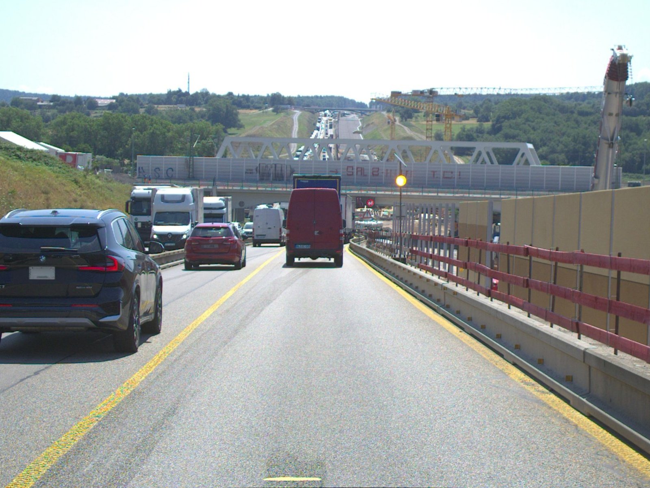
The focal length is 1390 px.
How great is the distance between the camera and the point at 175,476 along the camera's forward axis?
8.28 meters

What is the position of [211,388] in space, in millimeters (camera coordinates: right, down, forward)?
(-1031, 1297, 12605)

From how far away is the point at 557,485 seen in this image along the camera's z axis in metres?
8.12

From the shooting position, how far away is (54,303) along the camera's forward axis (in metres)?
14.4

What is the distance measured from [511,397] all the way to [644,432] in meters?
2.79

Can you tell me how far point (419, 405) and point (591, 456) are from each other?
8.81 ft

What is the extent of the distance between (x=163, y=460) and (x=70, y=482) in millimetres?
903

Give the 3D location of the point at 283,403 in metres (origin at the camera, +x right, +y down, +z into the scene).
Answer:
(-0.35, 1.33, 11.68)

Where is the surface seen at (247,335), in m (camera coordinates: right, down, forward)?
(-1.03, 1.19, 18.38)

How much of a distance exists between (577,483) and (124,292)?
7291 millimetres

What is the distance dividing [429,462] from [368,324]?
11.9 m

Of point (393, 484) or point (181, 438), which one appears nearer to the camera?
point (393, 484)

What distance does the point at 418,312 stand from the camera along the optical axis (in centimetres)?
2326

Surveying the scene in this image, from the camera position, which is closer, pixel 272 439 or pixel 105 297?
pixel 272 439

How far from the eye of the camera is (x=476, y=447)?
31.2ft

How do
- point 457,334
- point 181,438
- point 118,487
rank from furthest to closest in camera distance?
point 457,334
point 181,438
point 118,487

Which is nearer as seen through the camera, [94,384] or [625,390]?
[625,390]

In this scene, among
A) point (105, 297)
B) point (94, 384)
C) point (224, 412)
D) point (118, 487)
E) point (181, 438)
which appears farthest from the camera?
point (105, 297)

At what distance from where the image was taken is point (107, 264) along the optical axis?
47.8ft

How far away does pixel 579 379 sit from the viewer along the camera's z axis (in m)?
11.7

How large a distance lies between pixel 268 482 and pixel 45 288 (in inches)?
266

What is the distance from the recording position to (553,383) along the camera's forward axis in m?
13.0

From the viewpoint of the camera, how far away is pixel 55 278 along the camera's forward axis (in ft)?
47.3
